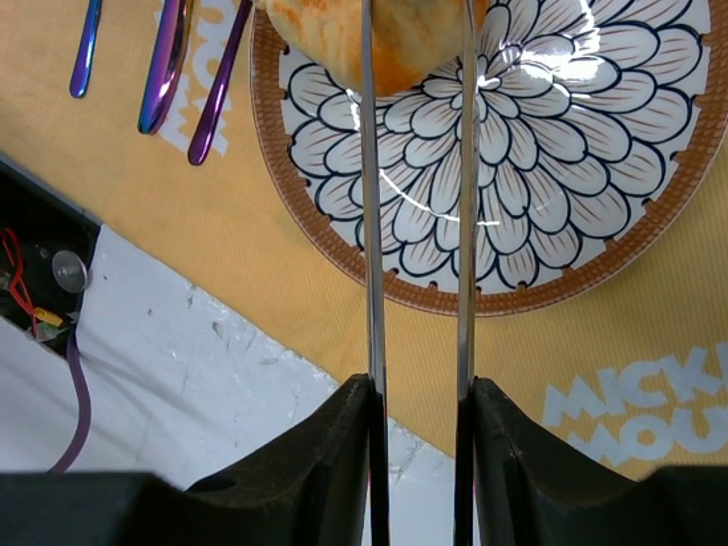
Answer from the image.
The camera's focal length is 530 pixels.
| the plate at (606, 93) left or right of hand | right |
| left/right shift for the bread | left 0.002 metres |
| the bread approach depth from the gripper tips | 0.130 metres |
